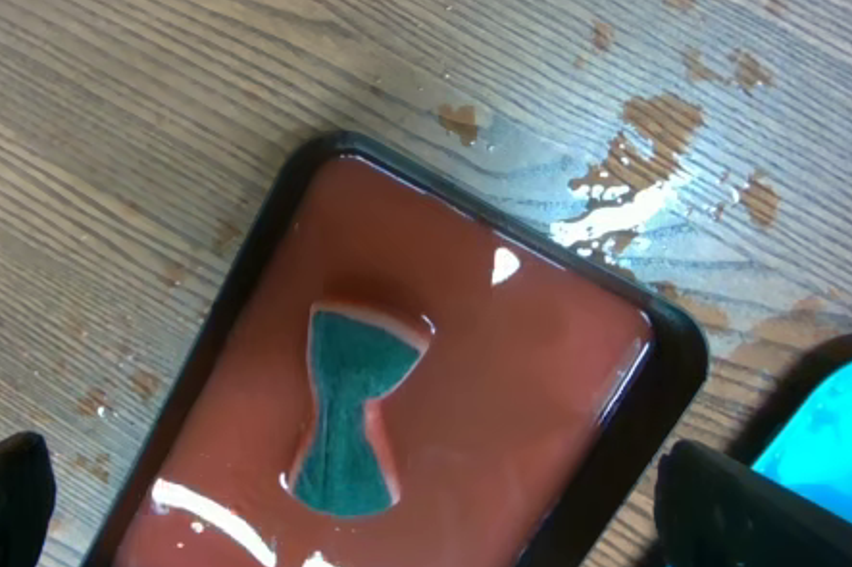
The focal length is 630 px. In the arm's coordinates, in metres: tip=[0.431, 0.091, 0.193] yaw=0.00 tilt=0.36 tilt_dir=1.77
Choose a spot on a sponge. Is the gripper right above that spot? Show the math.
Sponge: pixel (364, 343)
Going straight down, the gripper lands at: (385, 279)
Offset right in the picture ≈ -0.007 m
Offset up in the picture ≈ -0.023 m
Picture right, in the arm's axes = (cos(yaw), sin(yaw)) = (cos(0.00), sin(0.00)) = (1.000, 0.000)
Picture up, in the arm's axes = (-sin(yaw), cos(yaw)) = (0.000, 1.000)
Move = offset right × picture right + offset up × picture up = -0.007 × (1.000, 0.000) + (-0.023) × (0.000, 1.000) = (-0.007, -0.023) m
Target = tip + move = (0.431, 0.091) + (-0.007, -0.023) = (0.424, 0.068) m
Distance to move = √((-0.007)² + (-0.023)²) = 0.024 m
Lined up (within 0.02 m)? 0.024 ≥ 0.02, so no
